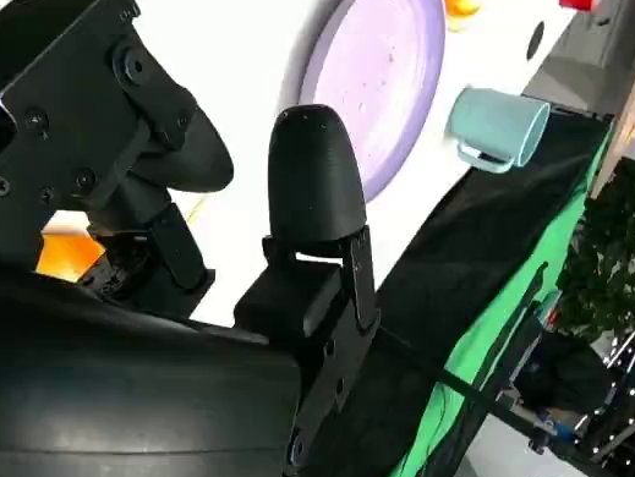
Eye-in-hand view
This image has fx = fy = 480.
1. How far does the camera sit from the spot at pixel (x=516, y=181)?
Roughly 102.1 centimeters from the viewpoint.
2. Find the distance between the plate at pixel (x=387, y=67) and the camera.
Depth: 40.8 centimeters.
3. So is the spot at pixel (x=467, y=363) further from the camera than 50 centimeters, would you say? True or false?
true
